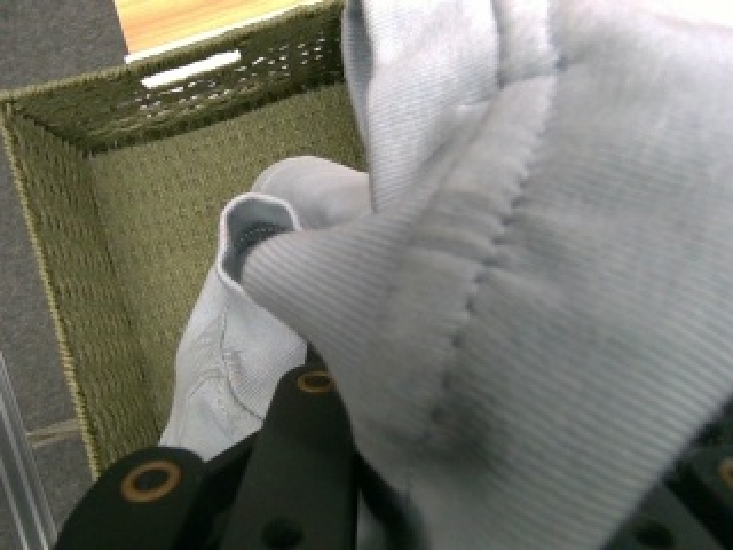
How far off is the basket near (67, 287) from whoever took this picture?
349mm, roughly.
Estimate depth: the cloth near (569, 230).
Close to 57mm.
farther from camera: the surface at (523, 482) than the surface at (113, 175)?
No
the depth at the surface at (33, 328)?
It's roughly 1116mm from the lens.
